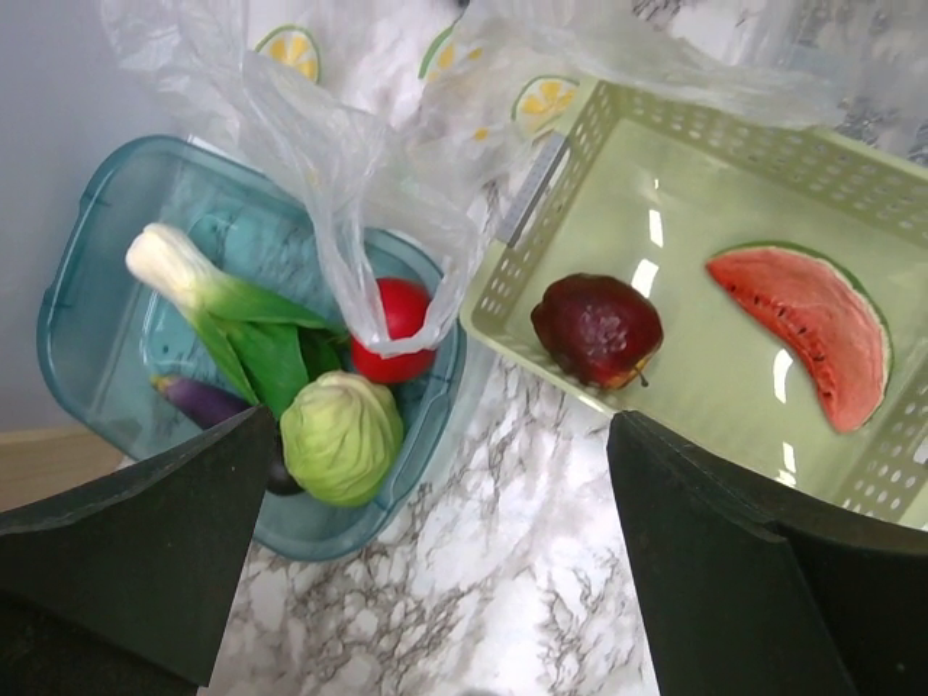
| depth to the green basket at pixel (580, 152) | 41 cm. |
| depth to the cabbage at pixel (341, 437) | 39 cm. |
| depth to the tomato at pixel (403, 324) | 41 cm. |
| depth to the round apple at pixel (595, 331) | 37 cm. |
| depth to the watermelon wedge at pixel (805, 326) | 38 cm. |
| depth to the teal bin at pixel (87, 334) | 52 cm. |
